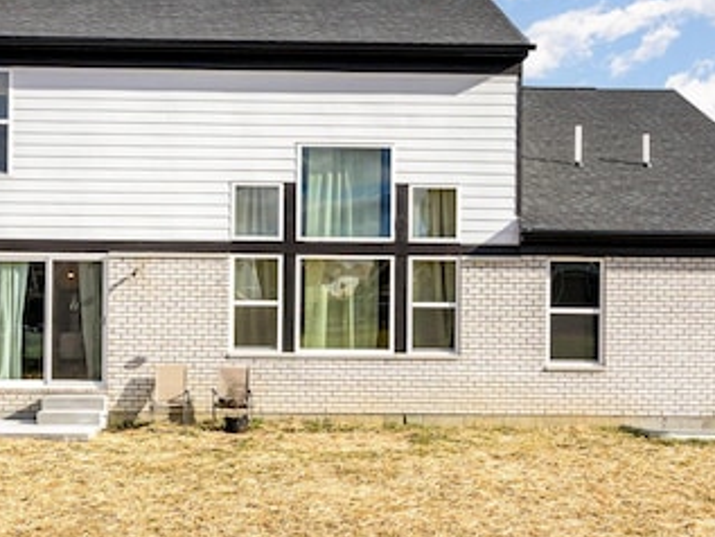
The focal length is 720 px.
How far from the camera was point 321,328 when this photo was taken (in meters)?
12.0

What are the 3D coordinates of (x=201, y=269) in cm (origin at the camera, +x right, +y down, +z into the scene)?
(-260, 1, 1171)

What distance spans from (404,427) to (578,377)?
302 centimetres

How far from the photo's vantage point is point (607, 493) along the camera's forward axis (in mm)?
8514

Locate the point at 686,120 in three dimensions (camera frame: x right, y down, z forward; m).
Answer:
(6.69, -3.03, 15.25)

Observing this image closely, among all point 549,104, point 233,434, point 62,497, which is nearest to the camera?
point 62,497

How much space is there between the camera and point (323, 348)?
11964 millimetres

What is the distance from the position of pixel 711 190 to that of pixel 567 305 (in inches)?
140

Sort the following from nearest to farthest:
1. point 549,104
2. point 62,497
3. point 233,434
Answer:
point 62,497
point 233,434
point 549,104

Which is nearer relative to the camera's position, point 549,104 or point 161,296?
point 161,296

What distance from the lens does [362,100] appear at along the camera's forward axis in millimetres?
12103

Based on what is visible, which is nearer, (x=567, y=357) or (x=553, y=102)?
(x=567, y=357)

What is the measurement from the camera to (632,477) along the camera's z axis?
925 centimetres

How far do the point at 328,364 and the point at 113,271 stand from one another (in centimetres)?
386

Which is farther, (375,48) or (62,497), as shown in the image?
(375,48)

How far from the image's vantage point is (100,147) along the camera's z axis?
11.6 metres

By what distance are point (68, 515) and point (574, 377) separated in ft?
27.1

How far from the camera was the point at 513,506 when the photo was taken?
25.8ft

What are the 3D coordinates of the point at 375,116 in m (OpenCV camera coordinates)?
(0.27, -2.57, 12.13)

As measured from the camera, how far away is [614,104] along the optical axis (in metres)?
15.6

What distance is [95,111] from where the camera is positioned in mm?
11606

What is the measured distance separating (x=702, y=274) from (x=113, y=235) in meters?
9.82

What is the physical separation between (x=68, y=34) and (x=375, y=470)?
8354 mm
